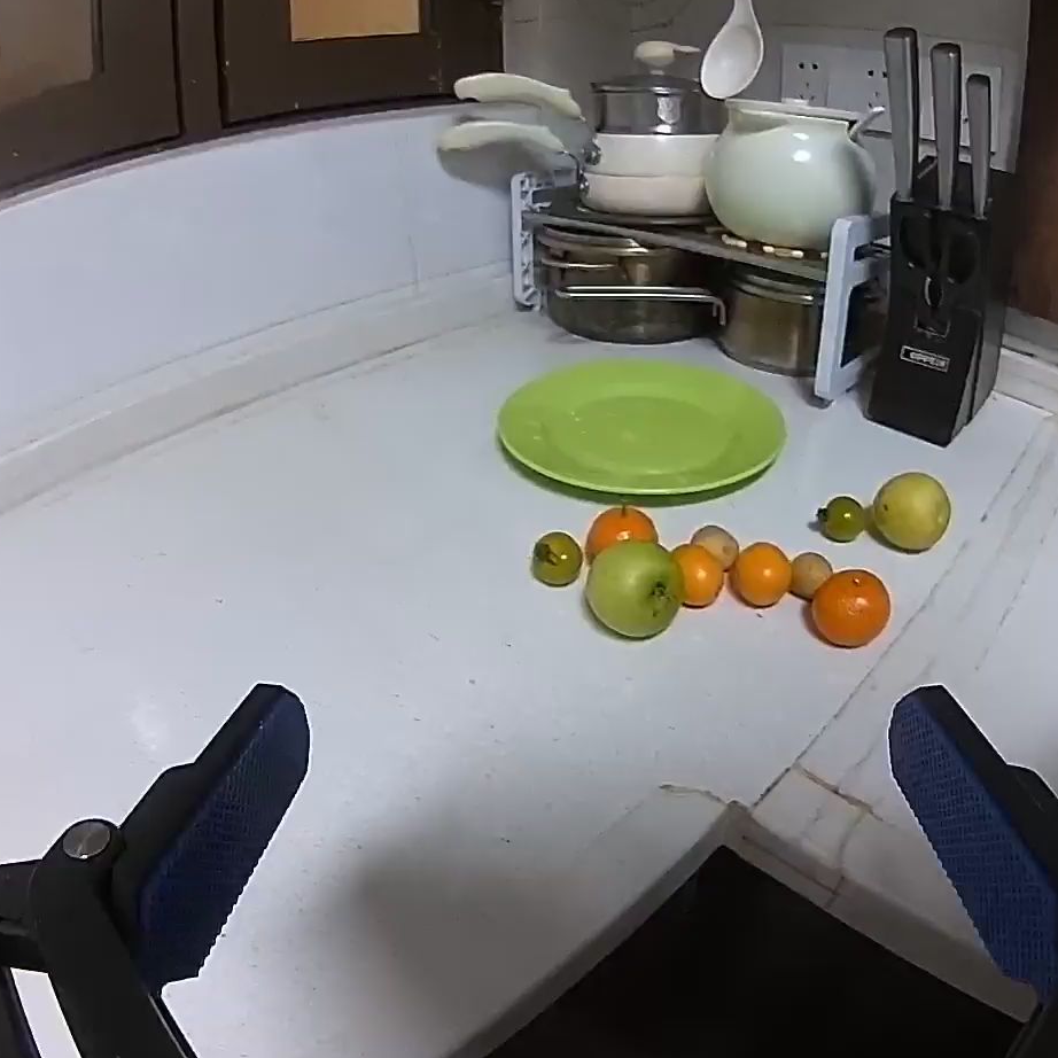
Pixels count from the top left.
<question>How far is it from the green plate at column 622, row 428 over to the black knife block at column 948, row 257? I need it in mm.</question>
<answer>293 mm</answer>
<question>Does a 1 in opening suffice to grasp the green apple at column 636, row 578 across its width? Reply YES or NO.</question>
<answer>NO</answer>
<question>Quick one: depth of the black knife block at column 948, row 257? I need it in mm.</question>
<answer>469 mm</answer>
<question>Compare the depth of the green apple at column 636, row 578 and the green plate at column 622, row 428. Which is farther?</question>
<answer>The green plate</answer>
